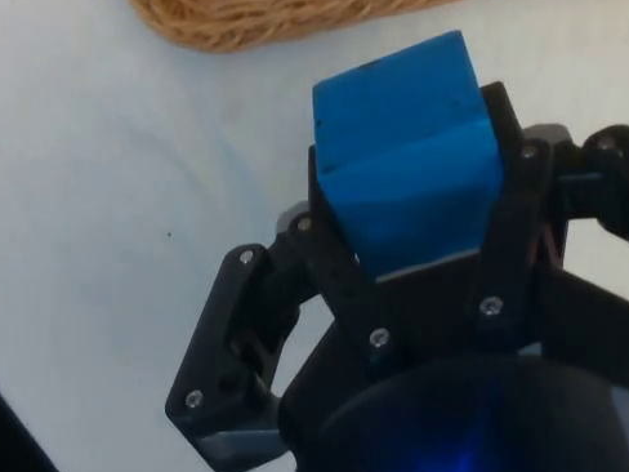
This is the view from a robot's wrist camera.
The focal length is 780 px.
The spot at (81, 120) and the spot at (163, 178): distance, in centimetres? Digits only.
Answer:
5.4
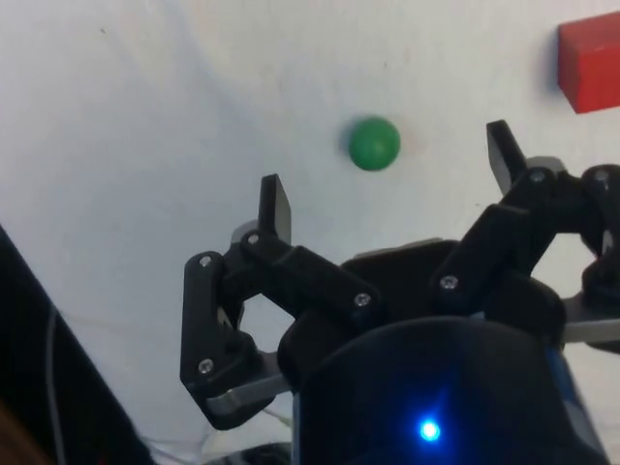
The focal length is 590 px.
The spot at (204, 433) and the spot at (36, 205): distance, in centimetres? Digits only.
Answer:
40.5
